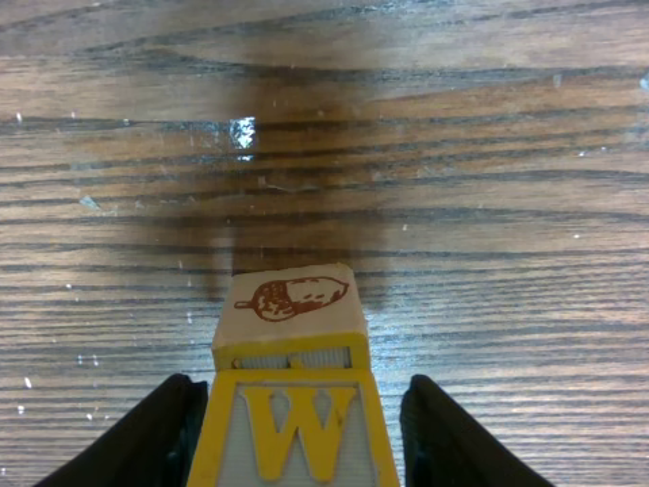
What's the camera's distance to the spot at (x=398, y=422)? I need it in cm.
Around 12.9 cm

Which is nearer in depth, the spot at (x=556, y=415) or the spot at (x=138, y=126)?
The spot at (x=138, y=126)

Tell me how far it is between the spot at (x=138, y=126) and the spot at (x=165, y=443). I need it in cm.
Around 6.6 cm

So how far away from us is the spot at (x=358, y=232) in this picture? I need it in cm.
Around 10.6 cm

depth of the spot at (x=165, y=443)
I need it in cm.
Around 7.0 cm

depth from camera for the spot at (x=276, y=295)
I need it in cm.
Around 9.9 cm

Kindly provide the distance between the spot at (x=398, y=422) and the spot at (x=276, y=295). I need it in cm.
Around 6.0 cm

